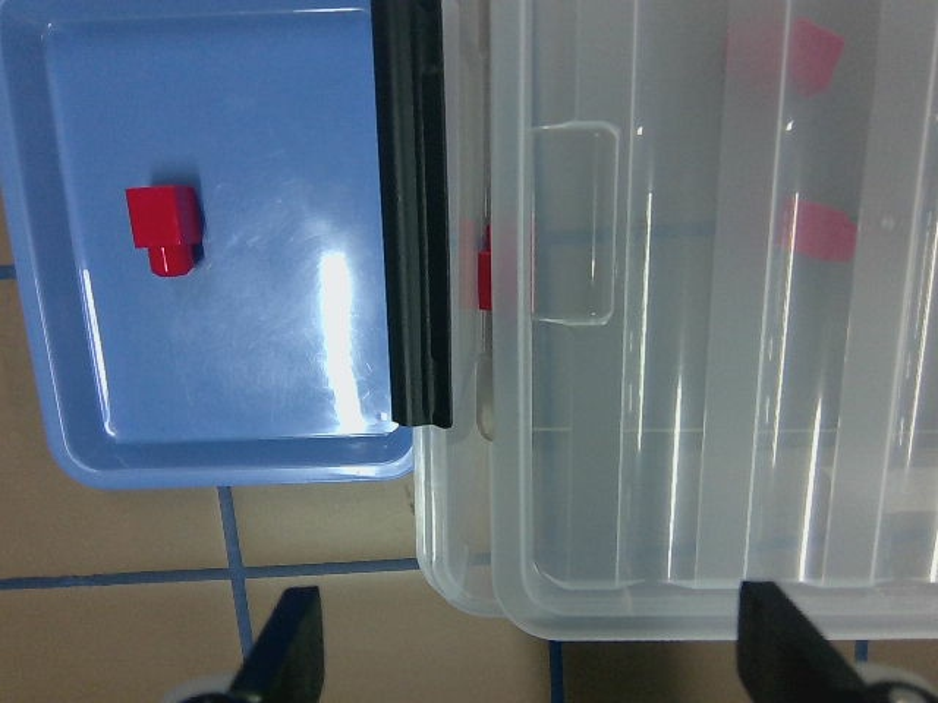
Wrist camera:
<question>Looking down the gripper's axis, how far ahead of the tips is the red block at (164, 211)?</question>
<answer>28.3 centimeters or so.</answer>
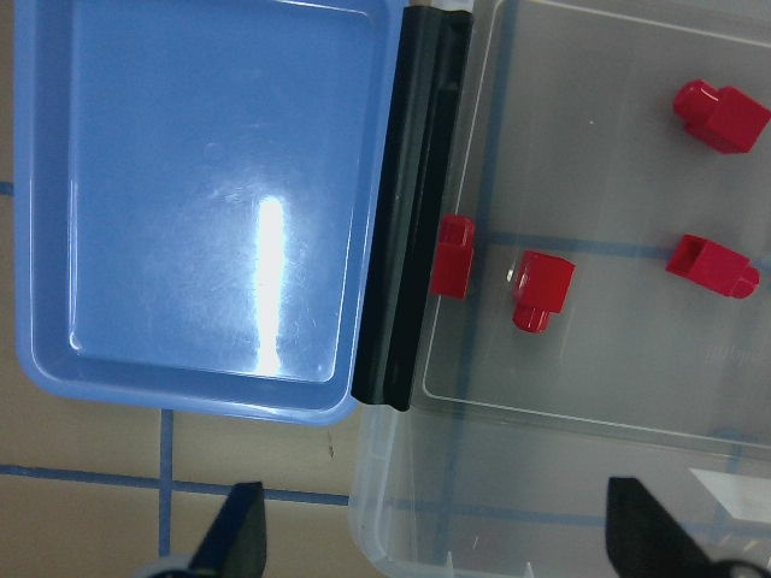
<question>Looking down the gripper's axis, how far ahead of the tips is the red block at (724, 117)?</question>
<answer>23.6 centimeters or so.</answer>
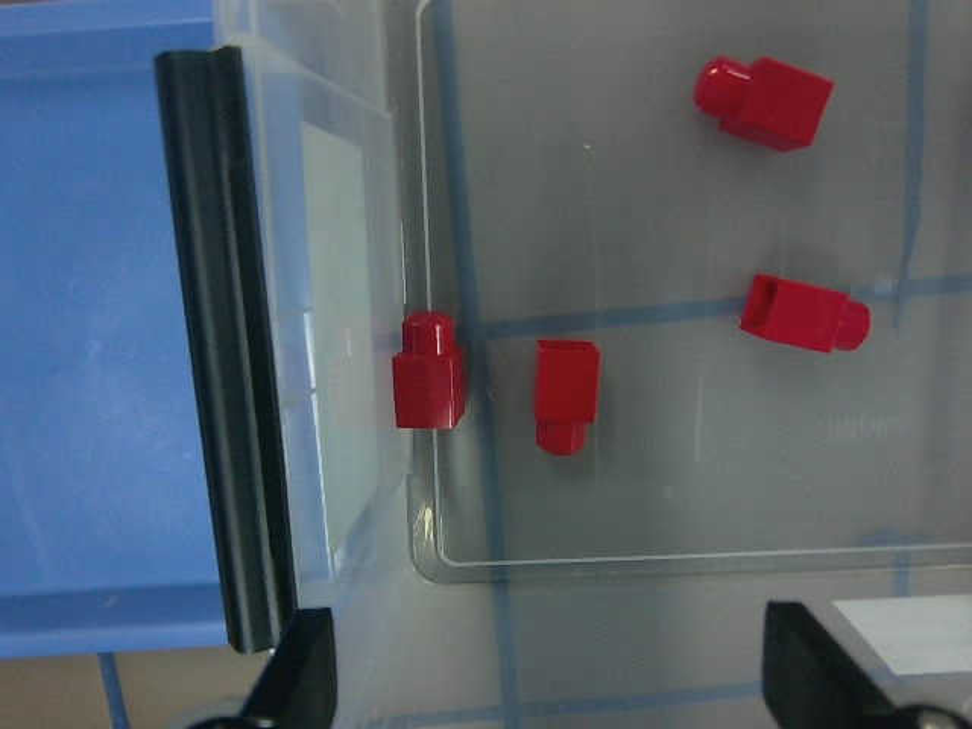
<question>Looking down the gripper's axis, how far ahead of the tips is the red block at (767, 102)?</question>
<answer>18.8 centimeters or so.</answer>
